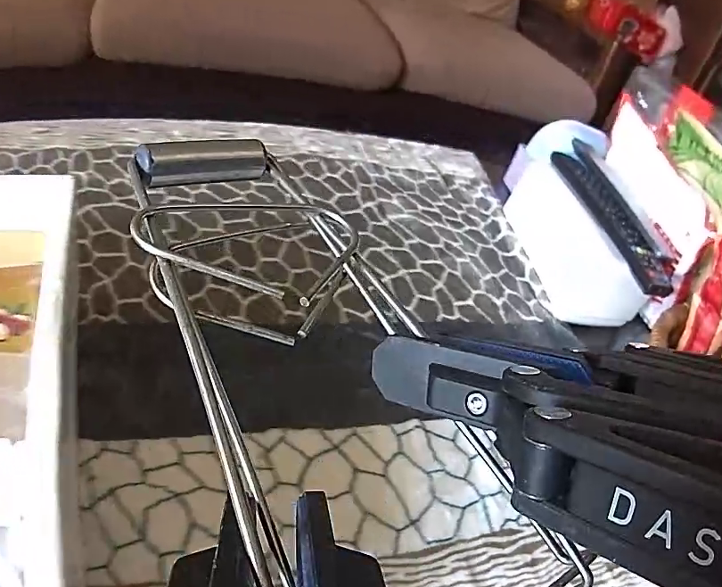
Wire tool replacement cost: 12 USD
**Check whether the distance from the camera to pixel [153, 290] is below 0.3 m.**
No.

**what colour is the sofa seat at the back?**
The sofa seat is beige-brown.

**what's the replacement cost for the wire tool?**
The replacement cost is 12 USD.

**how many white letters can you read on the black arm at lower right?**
Three letters

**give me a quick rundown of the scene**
A bent metal wire tool with a cylindrical grip stands over a table covered in a pebble-patterned cloth, with black gripper parts in front. A container holding a dark remote-like object sits to the right beside some colourful packets. A sofa runs along the back.

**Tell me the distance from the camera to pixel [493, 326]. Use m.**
0.505 m.

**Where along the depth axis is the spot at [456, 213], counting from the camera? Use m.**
0.620 m.

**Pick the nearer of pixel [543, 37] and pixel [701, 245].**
Pixel [701, 245].

